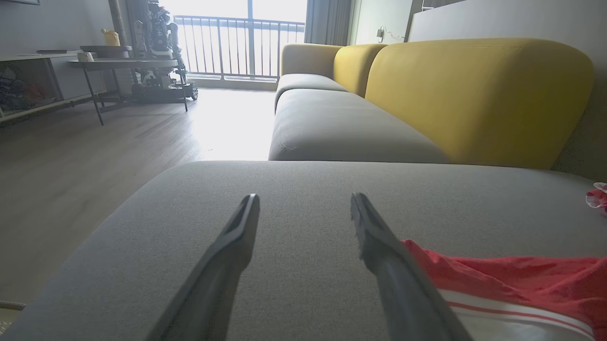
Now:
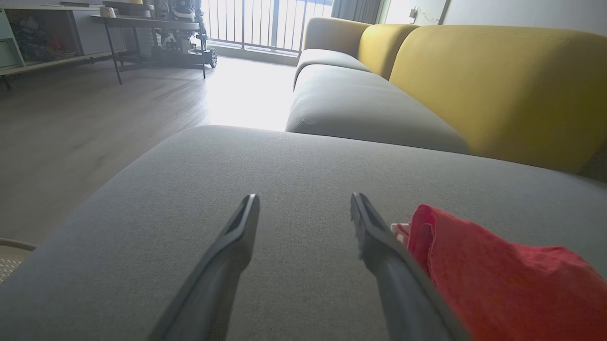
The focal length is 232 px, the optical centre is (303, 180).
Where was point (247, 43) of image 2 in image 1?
[226, 74]
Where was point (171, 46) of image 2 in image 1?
[152, 83]
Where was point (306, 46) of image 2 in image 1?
[283, 72]
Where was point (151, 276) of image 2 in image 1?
[139, 329]
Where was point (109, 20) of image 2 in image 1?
[87, 64]
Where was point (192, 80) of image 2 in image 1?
[174, 114]
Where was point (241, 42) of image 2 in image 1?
[220, 73]
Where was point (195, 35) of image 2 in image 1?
[174, 70]
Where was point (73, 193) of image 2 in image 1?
[58, 242]
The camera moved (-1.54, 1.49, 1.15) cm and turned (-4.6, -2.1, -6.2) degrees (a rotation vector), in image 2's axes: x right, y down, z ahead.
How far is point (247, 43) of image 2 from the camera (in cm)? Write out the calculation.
Match in image 1: (226, 74)
Lens distortion: small
Without the rotation = (226, 74) rotated by (4.6, 2.1, 6.2) degrees = (245, 44)
Parallax in x = 245 - 247 = -2 px, too small to triangulate
Depth by eye ≈ 362.6 cm
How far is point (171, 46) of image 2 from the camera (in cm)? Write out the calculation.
Match in image 1: (152, 83)
Lens distortion: small
Without the rotation = (152, 83) rotated by (4.6, 2.1, 6.2) degrees = (171, 47)
Parallax in y = 47 - 46 = 1 px, too small to triangulate
Depth by eye ≈ 257.6 cm
